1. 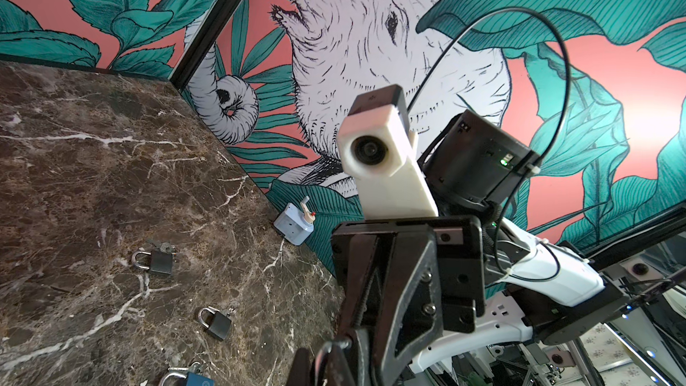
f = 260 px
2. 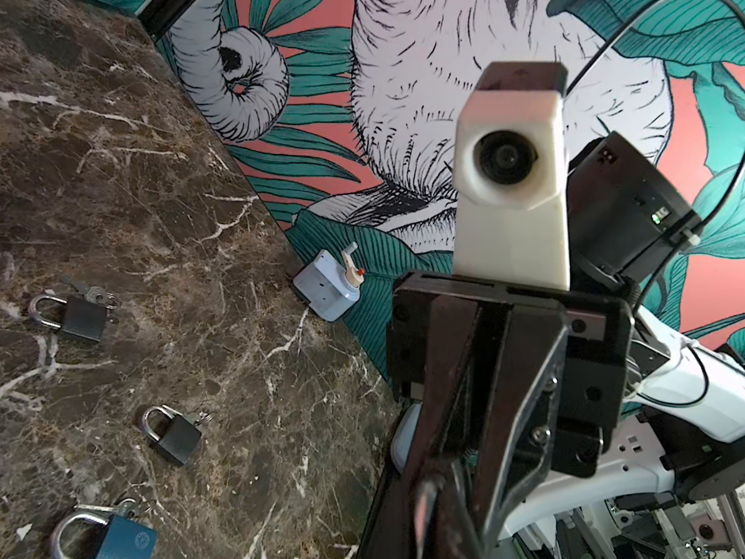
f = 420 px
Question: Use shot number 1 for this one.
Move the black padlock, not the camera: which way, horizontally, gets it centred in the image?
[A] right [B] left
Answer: A

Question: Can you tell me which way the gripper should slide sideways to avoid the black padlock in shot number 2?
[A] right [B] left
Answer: A

